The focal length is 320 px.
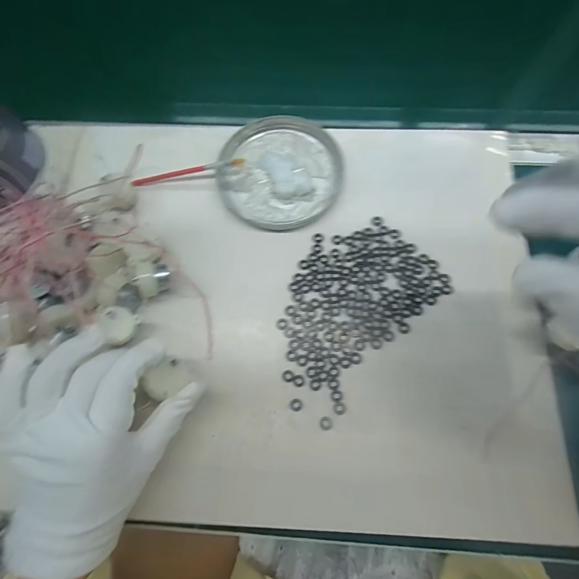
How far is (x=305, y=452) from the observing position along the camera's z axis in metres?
0.26

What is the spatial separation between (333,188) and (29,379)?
0.30 m

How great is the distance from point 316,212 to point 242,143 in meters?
0.11

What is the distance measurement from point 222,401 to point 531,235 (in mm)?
246

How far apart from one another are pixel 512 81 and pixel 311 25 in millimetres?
523

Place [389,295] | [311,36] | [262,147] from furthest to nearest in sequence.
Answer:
[311,36] → [262,147] → [389,295]

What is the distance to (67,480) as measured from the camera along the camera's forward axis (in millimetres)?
202

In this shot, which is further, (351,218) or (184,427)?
(351,218)

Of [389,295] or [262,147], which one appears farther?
[262,147]

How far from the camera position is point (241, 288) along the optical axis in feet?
1.01

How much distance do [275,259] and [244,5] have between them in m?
0.84

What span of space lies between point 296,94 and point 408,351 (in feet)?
2.93

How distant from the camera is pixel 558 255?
13.3 cm

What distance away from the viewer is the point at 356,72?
90.8 cm

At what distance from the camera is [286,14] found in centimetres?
83.3

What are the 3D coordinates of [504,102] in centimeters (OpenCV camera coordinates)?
(52.9, -46.1, 79.1)

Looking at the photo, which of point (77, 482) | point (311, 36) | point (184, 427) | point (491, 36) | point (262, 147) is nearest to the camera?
point (77, 482)

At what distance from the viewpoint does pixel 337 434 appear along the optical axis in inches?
10.53

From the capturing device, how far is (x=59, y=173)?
338 millimetres

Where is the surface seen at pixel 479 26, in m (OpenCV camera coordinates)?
(0.450, -0.625, 0.764)

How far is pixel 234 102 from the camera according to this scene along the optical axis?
90.1 centimetres

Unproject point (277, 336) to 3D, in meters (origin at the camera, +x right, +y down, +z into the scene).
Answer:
(-0.011, 0.043, 0.294)

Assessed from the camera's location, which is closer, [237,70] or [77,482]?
[77,482]
